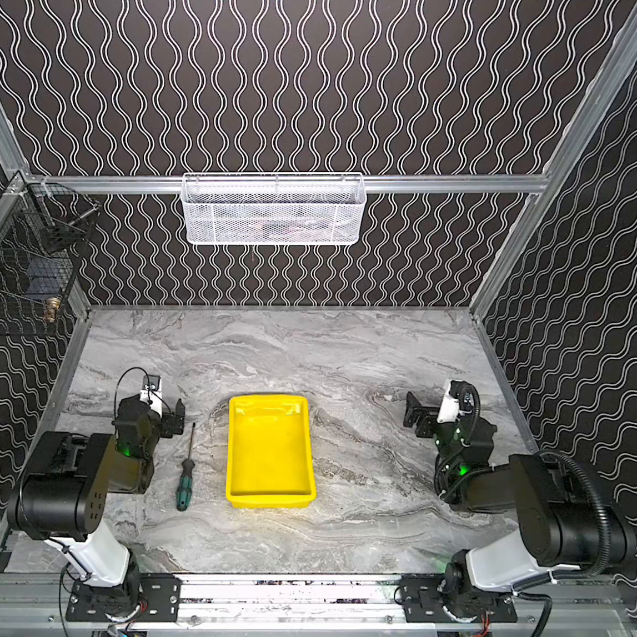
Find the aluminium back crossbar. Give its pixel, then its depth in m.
(36, 185), 0.930 m
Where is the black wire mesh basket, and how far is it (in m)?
(28, 271), 0.925 m
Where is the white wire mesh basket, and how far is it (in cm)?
(276, 212), 62.0 cm
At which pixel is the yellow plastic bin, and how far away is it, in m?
(271, 457), 0.927 m
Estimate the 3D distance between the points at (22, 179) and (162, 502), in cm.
76.9
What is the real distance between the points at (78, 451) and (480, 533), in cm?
78.3
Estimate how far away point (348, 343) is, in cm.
115.3
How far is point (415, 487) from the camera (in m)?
0.896
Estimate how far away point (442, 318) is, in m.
1.203
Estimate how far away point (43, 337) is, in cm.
107.7
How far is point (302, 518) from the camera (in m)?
0.856
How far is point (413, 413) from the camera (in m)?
0.852
